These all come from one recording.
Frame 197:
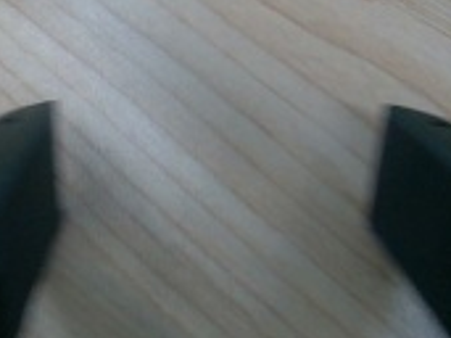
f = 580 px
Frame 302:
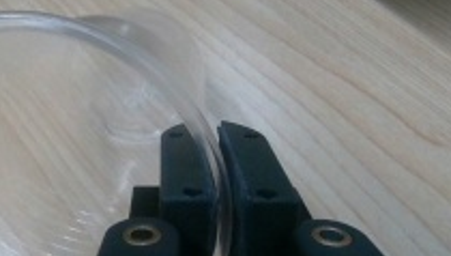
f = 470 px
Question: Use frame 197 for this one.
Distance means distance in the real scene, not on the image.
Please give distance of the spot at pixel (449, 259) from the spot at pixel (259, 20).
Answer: 7.0 cm

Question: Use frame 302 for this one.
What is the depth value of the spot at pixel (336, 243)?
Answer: 7.3 cm

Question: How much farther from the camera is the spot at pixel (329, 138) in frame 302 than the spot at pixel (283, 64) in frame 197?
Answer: 5.8 cm

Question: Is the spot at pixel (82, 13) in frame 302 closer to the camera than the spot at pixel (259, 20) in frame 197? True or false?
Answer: False

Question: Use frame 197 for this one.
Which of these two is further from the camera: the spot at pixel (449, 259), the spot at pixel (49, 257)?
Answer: The spot at pixel (49, 257)

